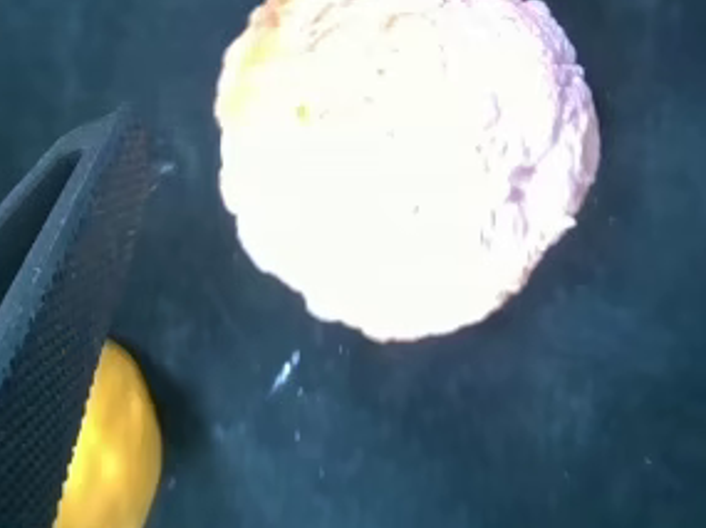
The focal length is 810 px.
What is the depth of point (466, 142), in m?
0.130
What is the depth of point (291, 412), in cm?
19.9
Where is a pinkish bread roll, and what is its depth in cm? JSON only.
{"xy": [405, 142], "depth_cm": 13.0}
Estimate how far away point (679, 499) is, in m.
0.194
